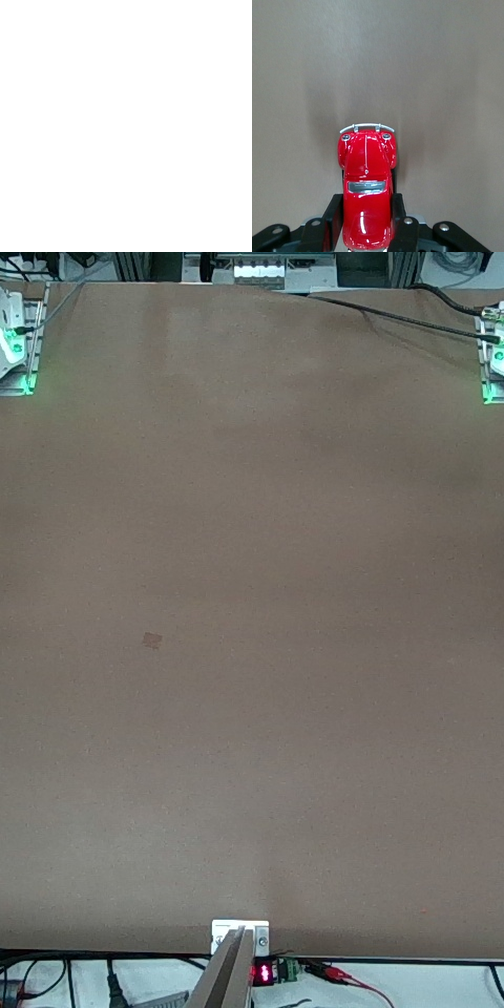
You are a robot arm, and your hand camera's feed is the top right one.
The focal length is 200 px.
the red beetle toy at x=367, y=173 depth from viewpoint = 138 millimeters
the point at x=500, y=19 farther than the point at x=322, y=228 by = 47 millimeters
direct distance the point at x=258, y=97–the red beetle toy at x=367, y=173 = 112 millimeters
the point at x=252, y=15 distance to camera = 162 millimeters
